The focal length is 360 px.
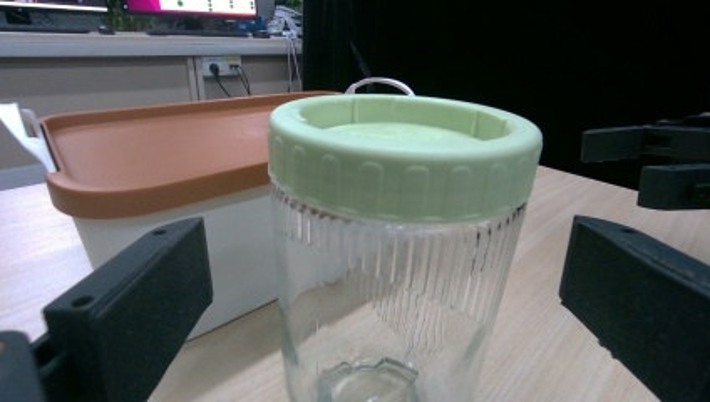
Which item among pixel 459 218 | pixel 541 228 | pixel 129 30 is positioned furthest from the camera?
pixel 129 30

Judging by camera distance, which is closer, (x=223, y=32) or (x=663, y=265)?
(x=663, y=265)

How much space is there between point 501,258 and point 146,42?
1.575 m

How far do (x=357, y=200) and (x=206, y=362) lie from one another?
0.525 ft

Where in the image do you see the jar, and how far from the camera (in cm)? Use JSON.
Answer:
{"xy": [394, 268], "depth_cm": 9.0}

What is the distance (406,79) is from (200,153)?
1247mm

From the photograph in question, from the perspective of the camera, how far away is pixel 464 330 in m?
0.102

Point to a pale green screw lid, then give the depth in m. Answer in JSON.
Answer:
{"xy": [402, 143], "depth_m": 0.080}

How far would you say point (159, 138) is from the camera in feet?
0.795

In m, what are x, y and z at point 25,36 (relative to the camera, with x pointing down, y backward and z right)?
(-0.523, -1.145, -1.041)

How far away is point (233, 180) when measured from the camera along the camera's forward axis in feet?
0.575

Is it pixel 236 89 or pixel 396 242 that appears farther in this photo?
pixel 236 89

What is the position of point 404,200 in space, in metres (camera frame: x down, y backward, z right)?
(0.000, -0.080, 0.011)

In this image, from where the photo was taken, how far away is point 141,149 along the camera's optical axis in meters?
0.218

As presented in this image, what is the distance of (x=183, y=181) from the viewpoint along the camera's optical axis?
0.159m

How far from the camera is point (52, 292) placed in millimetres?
235

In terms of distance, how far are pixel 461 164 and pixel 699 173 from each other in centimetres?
19.0

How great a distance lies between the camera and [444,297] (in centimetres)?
9.4

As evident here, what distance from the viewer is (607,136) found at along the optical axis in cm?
27.5
